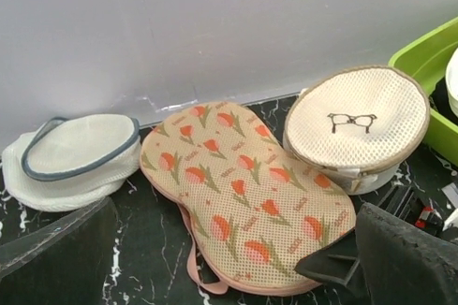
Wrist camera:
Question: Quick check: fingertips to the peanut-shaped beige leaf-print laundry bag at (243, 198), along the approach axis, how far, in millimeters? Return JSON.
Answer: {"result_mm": 185}

